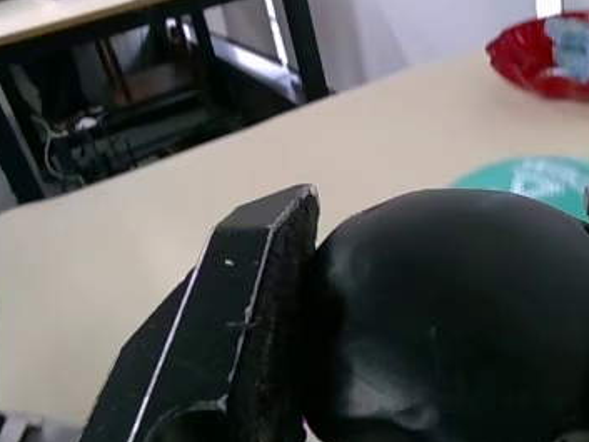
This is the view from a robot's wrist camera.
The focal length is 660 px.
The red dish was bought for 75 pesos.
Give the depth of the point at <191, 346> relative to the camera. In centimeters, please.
6.5 cm.
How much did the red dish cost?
The red dish cost 75 pesos.
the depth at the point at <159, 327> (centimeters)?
6.8 cm.
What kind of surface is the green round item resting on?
It is resting on a plain, light beige tabletop.
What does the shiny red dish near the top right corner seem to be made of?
It seems to be made of glossy plastic.
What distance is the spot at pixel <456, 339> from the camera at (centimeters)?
6.9 cm.
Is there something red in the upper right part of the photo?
Yes, there is a shiny red dish in the upper right.
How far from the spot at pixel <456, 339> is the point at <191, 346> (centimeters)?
2.7 cm.
